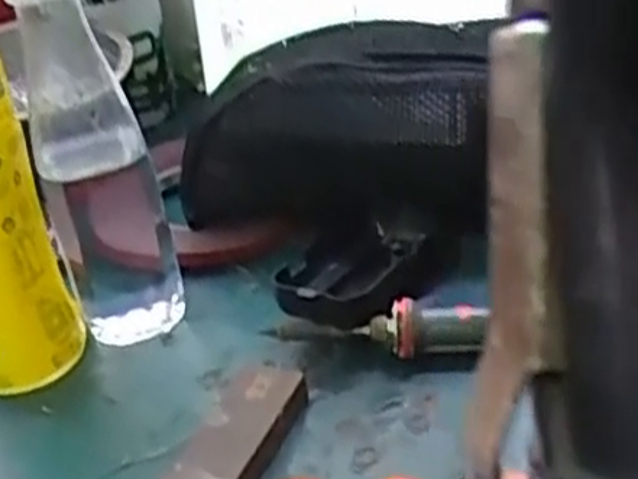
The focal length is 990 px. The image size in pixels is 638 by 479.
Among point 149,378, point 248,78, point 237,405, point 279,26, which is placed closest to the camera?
point 237,405

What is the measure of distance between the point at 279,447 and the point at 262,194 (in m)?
0.172

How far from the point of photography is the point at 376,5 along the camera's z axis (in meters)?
0.613

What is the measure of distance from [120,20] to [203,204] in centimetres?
17.5

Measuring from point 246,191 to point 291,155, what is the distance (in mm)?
37

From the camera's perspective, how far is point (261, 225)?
547 mm

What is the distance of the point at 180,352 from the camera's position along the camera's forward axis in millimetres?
486

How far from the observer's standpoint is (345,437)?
0.413m

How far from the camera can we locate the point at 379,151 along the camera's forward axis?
506 mm

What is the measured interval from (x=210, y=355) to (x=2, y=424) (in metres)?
0.101

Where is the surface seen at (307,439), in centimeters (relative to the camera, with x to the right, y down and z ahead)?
(-0.5, 8.5, 41.9)

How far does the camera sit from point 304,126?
510 mm

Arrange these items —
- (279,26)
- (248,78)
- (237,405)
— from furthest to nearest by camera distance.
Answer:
(279,26) > (248,78) > (237,405)

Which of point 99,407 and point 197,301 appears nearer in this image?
point 99,407

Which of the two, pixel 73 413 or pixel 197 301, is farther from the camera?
pixel 197 301

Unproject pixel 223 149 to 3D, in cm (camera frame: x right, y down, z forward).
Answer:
(-5.1, -4.8, 53.5)

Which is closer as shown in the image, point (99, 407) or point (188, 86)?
point (99, 407)

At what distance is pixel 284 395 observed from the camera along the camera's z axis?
0.421 metres

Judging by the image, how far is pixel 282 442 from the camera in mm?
415

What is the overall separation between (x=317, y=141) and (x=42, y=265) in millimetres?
153

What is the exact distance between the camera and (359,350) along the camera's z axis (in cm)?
44.7

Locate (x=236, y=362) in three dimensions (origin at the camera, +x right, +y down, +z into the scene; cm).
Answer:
(-3.9, 5.8, 46.4)
